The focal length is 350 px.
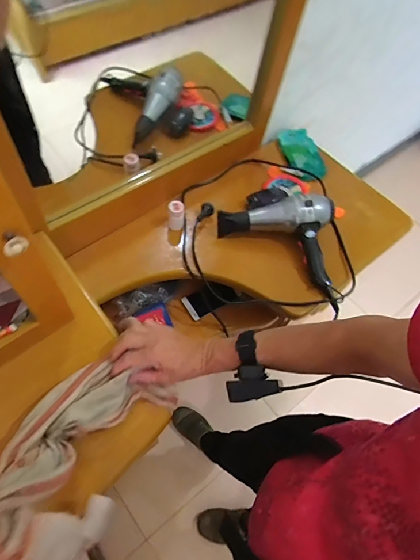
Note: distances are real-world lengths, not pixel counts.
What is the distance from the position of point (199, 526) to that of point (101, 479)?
844 millimetres

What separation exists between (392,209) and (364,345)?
594 mm

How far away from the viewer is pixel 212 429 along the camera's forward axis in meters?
1.228

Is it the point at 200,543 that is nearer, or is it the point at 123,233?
the point at 123,233

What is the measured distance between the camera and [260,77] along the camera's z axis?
0.854m

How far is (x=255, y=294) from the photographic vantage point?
77.1 cm

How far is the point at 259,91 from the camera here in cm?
87.9

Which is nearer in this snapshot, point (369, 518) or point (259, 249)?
point (369, 518)

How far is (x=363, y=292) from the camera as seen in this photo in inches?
86.47

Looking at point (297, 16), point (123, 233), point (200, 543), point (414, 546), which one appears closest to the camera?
point (414, 546)

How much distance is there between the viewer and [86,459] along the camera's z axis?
0.457 meters

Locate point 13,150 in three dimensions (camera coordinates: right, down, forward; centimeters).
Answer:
(-28.7, -18.7, 49.6)

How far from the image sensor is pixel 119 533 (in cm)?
105.6

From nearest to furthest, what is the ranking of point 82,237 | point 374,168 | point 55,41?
point 82,237 → point 55,41 → point 374,168

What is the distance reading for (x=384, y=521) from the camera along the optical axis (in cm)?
21.8

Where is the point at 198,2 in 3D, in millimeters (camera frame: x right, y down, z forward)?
(-55, -1185, 1565)

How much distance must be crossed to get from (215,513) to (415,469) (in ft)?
3.593

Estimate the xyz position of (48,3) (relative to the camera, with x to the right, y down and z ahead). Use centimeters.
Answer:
(-94.5, -160.2, 204.9)

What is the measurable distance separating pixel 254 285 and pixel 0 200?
2.046 feet

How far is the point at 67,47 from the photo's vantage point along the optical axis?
1868mm

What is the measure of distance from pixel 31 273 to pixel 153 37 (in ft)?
6.065

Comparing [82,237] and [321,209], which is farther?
[82,237]

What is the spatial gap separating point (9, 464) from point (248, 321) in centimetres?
57.3
